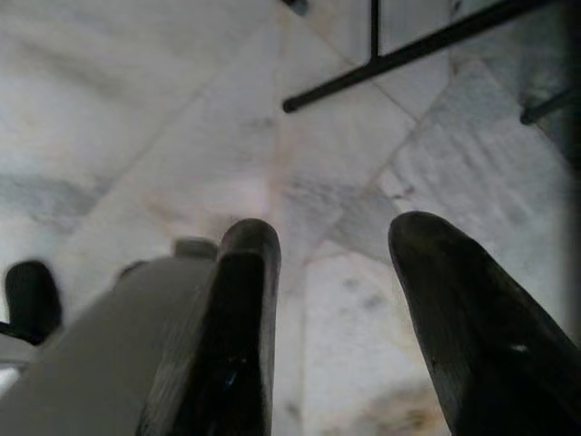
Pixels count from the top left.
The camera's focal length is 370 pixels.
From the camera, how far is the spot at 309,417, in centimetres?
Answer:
The depth is 65.1 cm.
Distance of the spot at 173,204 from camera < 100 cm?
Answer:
yes
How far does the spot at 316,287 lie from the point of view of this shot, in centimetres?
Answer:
About 64.4 cm from the camera.
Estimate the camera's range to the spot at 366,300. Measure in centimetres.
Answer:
Maybe 65.0 cm.
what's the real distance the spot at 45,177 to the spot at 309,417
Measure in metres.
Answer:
Somewhere around 0.606 m.
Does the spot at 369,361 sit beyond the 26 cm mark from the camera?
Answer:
yes
